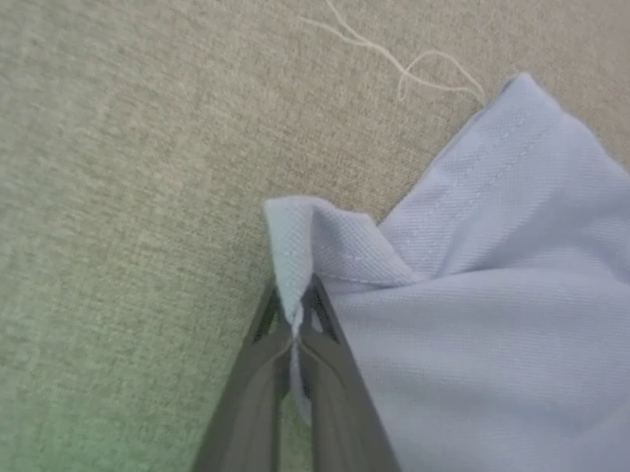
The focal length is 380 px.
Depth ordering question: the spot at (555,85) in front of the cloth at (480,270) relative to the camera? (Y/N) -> N
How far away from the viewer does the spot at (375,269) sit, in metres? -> 0.110 metres
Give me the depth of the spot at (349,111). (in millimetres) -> 113 millimetres
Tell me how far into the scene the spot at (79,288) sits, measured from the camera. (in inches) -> 3.2 inches
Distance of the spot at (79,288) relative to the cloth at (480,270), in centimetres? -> 11.6 centimetres
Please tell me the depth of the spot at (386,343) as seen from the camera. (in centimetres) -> 10.9 centimetres
